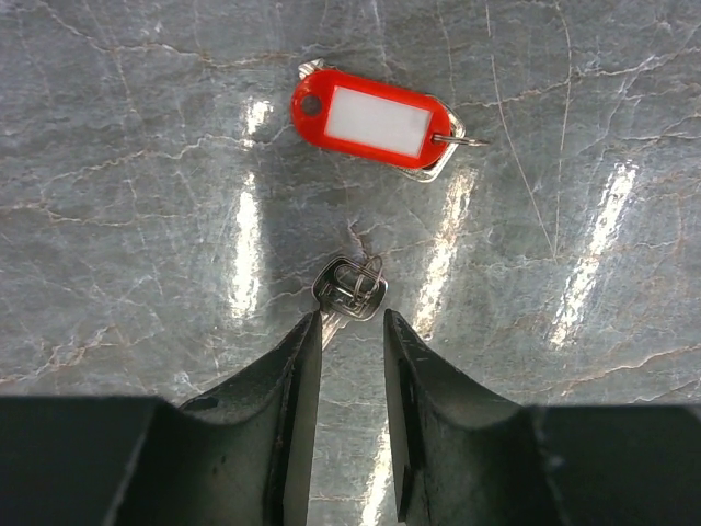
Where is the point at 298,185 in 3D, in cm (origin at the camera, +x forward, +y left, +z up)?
(13.8, 1.9, 2.5)

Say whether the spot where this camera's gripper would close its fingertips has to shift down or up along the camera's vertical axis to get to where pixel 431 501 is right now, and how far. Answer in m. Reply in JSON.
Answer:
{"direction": "down", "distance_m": 0.017}

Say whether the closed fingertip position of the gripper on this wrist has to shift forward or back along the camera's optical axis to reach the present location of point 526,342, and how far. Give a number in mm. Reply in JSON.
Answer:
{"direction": "forward", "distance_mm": 21}

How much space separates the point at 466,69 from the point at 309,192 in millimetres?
61

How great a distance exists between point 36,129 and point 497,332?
16.8cm

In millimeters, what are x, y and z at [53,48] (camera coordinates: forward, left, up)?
(117, 84, 59)

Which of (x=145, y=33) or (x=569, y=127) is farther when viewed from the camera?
(x=569, y=127)

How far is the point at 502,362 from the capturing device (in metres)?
0.173

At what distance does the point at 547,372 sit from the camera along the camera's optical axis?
17.7 cm

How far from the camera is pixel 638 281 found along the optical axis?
164 mm

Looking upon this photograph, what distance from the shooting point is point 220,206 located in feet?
0.452

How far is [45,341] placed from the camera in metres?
0.151

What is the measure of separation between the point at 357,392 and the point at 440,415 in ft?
0.375

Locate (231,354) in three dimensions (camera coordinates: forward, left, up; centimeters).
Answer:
(16.0, 4.7, -3.3)

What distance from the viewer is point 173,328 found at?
0.502 feet

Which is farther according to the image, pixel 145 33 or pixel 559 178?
pixel 559 178

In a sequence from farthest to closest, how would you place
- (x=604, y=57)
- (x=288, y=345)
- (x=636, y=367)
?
(x=636, y=367) → (x=604, y=57) → (x=288, y=345)

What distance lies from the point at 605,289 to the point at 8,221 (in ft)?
0.686

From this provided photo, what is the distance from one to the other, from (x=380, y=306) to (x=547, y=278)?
63mm

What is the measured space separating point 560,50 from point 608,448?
133 millimetres

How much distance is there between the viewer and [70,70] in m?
0.119

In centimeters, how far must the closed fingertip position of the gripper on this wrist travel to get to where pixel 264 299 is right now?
3.2

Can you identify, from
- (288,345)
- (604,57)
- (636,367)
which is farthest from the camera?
(636,367)

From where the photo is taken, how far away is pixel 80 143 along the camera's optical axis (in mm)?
127

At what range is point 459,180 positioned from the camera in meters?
0.142

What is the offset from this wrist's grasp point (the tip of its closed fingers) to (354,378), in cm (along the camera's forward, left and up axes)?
(2.0, -0.1, -2.6)
